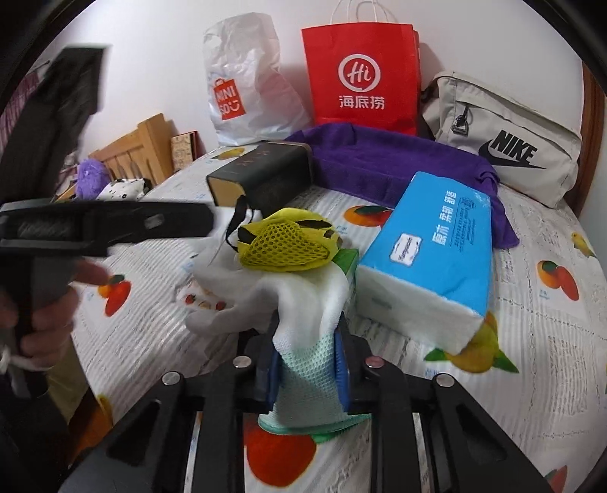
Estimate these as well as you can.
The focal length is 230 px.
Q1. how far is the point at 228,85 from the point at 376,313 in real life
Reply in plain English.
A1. Around 509 mm.

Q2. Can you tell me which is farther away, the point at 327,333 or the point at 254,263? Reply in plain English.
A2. The point at 254,263 is deeper.

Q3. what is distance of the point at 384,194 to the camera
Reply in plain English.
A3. Estimated at 265 mm.

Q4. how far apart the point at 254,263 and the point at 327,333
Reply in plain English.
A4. Around 62 mm, point to point.

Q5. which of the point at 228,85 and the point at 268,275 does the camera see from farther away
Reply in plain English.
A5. My answer is the point at 228,85.

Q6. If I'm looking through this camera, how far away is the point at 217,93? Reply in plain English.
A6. That's 406 mm.

